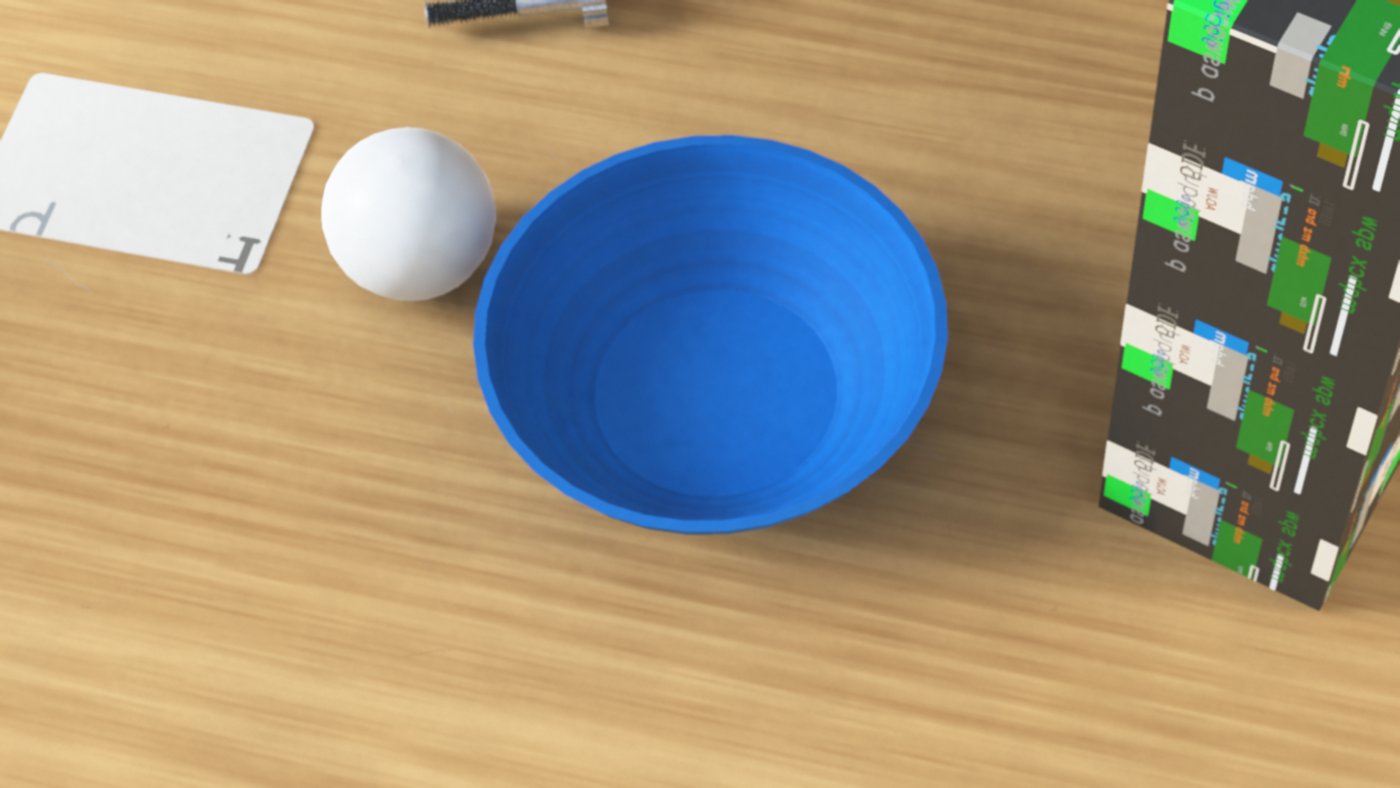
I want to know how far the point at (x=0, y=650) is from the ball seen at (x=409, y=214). 15.1 centimeters
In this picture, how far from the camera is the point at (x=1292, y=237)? 56.3 centimeters
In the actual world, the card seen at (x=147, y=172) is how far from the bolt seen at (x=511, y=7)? 11.2 centimeters
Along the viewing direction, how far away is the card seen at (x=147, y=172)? 76.6 centimeters
